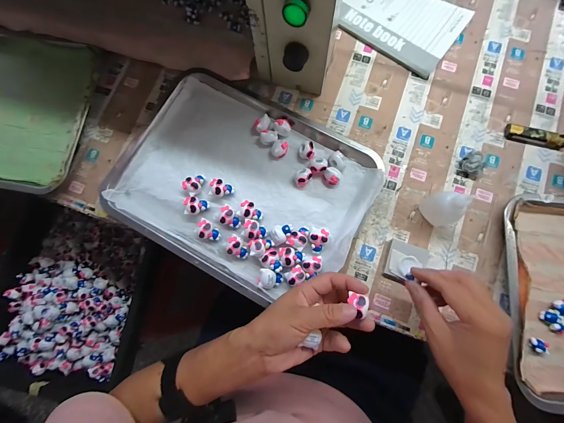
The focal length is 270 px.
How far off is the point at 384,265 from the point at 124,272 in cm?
52.7

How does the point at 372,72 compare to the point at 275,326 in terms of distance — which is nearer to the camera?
the point at 275,326

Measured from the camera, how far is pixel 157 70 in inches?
17.50

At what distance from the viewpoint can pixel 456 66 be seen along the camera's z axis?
42.9cm

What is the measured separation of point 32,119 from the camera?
0.447 meters

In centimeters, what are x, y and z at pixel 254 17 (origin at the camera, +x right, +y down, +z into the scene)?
(-3.3, -23.0, 32.4)

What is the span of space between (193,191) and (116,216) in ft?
0.379

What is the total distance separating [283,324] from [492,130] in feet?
1.365

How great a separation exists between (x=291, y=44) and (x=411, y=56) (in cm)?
21.5

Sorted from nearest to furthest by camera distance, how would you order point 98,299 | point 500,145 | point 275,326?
point 275,326
point 500,145
point 98,299

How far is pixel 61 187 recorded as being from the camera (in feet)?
1.364

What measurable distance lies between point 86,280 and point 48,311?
0.081 metres

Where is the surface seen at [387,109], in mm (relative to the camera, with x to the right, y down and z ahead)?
(162, -157, 419)

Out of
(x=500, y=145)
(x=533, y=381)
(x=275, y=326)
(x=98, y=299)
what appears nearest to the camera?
(x=275, y=326)

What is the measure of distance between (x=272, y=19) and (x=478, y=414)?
460mm

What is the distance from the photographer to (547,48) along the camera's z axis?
429mm

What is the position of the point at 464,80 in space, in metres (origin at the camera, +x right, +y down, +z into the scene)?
(0.285, -0.205, 0.425)

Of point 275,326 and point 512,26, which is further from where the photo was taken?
point 512,26

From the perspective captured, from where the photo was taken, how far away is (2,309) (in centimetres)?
56.0

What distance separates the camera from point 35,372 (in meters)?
0.534

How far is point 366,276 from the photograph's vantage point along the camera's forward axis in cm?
37.2

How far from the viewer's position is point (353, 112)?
421mm

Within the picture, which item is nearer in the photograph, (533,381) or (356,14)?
(533,381)
